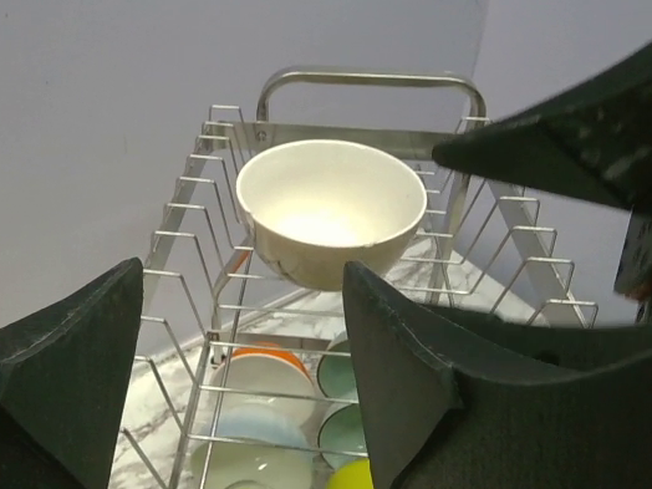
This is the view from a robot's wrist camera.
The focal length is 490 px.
How far in the gripper's pointing direction does the dish rack at pixel [228, 142] lie beyond the fingertips?
Around 0.261m
I need to line up with the dish rack at pixel [228, 142]. How far sideways?
0.027m left
I want to know the distance between the gripper fingertips and the yellow bowl at pixel [350, 484].
Around 0.369m
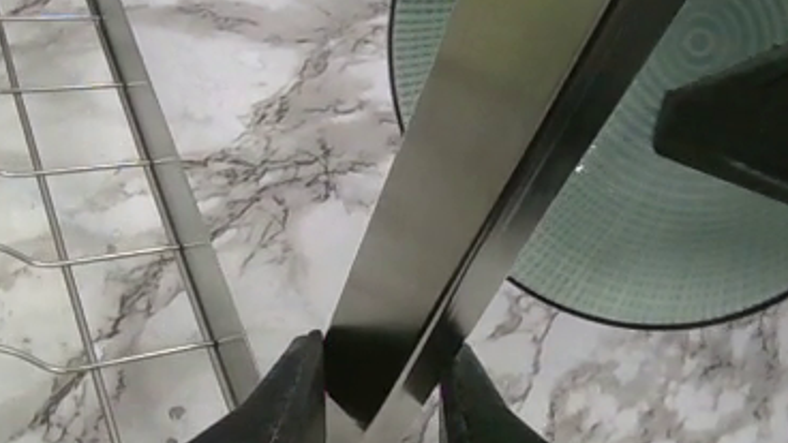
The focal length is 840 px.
How far in the gripper's pointing direction does the lime-green round ceramic bowl at pixel [647, 242] lie beyond the fingertips?
Around 0.037m
I need to line up with the lime-green round ceramic bowl at pixel [647, 242]. How far sideways?
0.055m right
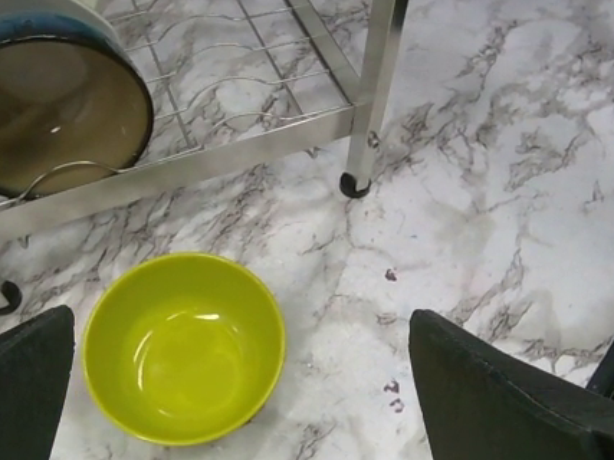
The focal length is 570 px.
How far in the gripper's pointing direction does the lime-green round ceramic bowl at pixel [183, 338] lie beyond the fingertips?
Around 0.107m
I need to line up with the rack at pixel [263, 94]. How far sideways?
0.005m right
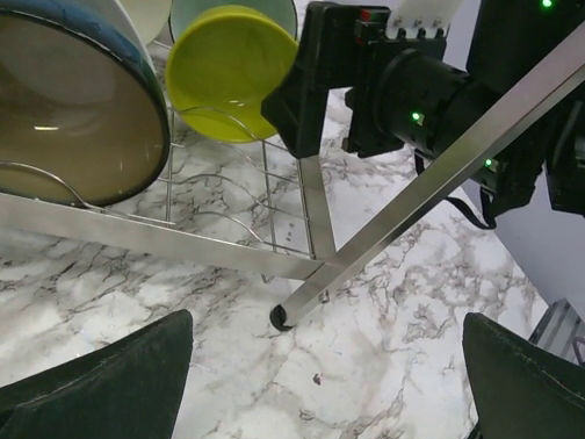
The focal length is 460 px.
How far in the gripper's pointing direction does the yellow bowl at pixel [233, 56] lie beyond the fingertips?
Around 0.294m
I need to line up with the yellow bowl at pixel [233, 56]. How far sideways?
0.088m left
